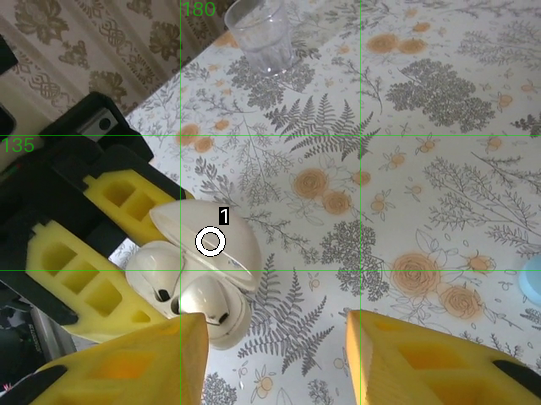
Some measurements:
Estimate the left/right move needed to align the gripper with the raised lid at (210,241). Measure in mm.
Should be 20 millimeters to the left.
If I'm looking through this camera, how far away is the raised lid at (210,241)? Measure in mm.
Approximately 102 millimeters.
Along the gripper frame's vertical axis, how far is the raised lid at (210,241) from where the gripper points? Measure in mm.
It's 17 millimeters up.
